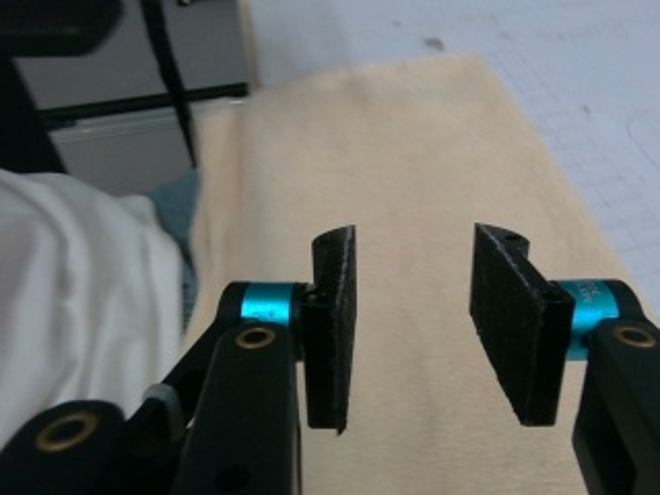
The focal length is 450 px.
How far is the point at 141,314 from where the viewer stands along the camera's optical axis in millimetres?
302

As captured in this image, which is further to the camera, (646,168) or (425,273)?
(646,168)

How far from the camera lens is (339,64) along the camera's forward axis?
0.41 metres

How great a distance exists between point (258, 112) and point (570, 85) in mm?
267

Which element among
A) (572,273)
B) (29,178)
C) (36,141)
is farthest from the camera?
(36,141)

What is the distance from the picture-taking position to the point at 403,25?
44.8cm

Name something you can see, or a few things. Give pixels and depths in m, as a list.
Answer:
- cloth [386,133]: 0.348 m

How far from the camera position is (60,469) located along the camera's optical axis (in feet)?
0.17

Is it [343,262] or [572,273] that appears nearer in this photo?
[343,262]

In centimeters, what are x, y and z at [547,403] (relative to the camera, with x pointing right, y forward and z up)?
(3.8, 7.5, -2.7)

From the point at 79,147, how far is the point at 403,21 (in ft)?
4.05

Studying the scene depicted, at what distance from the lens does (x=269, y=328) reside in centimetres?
7.1

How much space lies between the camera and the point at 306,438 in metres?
0.21

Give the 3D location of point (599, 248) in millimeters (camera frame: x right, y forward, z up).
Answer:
(167, 264, -1)

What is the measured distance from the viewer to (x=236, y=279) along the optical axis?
28.1cm

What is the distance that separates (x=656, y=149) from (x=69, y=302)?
41.1 cm

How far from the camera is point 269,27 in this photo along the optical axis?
462 mm

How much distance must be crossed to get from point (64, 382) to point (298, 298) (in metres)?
0.23
